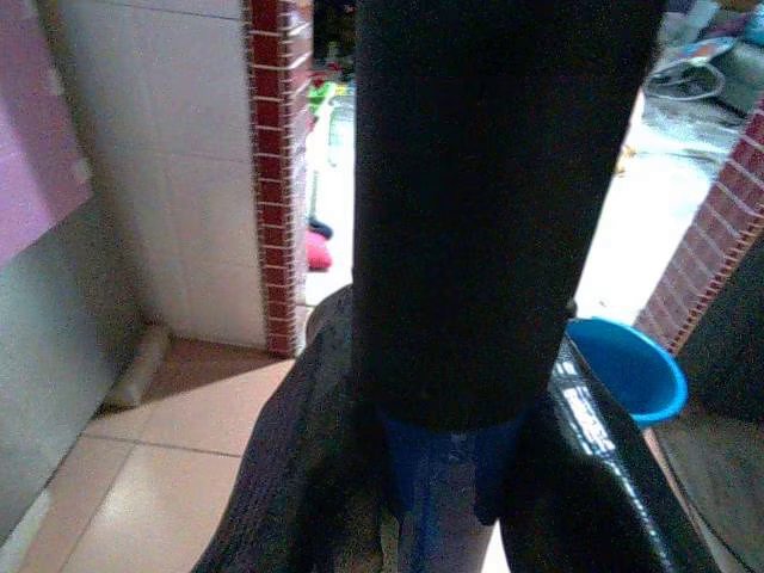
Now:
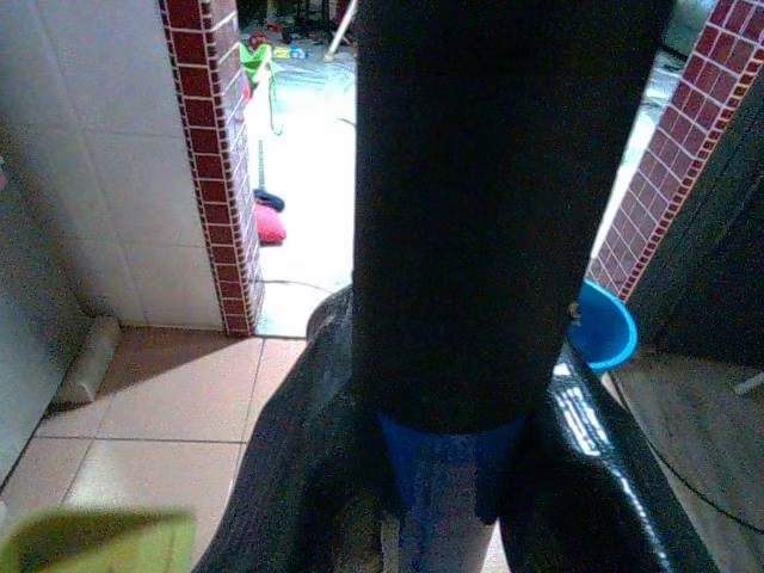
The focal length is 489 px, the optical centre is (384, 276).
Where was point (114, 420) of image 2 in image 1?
[156, 427]
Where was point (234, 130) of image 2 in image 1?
[297, 159]
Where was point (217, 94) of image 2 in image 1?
[287, 126]
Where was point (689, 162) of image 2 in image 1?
[749, 219]
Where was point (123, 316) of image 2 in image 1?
[175, 328]
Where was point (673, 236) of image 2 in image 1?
[729, 291]
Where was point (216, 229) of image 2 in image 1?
[271, 251]
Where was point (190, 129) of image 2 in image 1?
[259, 156]
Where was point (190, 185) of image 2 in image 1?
[252, 208]
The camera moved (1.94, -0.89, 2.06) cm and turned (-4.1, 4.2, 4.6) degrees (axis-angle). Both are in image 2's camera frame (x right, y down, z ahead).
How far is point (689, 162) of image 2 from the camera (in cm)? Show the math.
Same point in image 1: (749, 219)
Lens distortion: small
Corrected for the turn = (749, 219) rotated by (4.1, -4.2, -4.6) degrees = (693, 160)
Parallax in x = 693 - 689 = 4 px, too small to triangulate
Depth by eye ≈ 95.3 cm
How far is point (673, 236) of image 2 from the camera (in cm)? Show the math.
Same point in image 1: (729, 291)
Lens distortion: small
Corrected for the turn = (729, 291) rotated by (4.1, -4.2, -4.6) degrees = (677, 231)
Parallax in y = 231 - 236 = -5 px, too small to triangulate
Depth by eye ≈ 104.3 cm
